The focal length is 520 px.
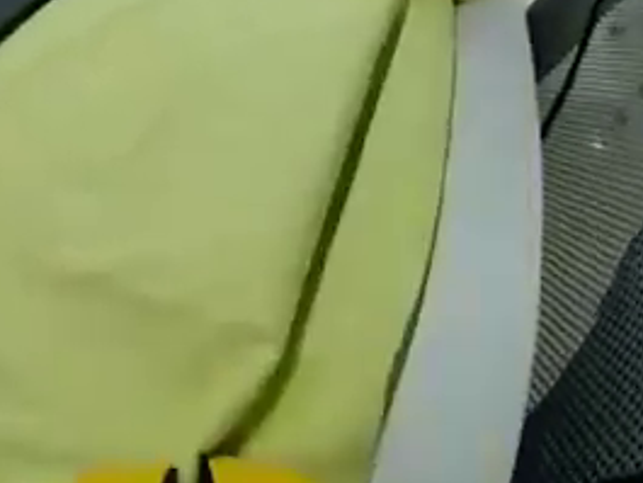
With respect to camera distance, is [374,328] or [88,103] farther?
[88,103]

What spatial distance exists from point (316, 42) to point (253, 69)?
0.038m

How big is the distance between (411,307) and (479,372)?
30 millimetres

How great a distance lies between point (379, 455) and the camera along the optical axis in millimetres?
132

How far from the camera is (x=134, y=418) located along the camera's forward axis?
12.2 cm

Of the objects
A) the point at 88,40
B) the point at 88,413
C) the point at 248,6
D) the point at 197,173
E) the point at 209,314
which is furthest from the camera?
the point at 248,6

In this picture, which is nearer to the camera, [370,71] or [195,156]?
[195,156]

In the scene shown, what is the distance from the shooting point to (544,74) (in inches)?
11.45

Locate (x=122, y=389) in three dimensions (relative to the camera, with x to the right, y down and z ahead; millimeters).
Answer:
(-52, 40, 126)

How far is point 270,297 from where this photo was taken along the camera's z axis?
14.7 centimetres

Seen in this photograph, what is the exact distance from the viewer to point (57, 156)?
168mm

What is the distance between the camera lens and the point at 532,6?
0.990 ft

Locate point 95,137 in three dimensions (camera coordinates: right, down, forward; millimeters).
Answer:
(-83, -39, 176)

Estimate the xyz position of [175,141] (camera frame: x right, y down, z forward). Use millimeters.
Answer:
(-52, -36, 180)

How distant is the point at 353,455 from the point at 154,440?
2.04 inches

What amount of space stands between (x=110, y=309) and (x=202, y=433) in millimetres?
46

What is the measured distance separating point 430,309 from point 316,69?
0.116 meters

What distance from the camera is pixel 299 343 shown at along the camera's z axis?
0.145 metres

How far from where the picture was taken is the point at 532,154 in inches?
8.24

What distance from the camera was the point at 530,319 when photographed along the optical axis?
6.43 inches

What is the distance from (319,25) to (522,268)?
0.483ft

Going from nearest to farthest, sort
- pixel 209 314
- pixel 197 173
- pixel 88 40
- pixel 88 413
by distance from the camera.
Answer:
pixel 88 413, pixel 209 314, pixel 197 173, pixel 88 40
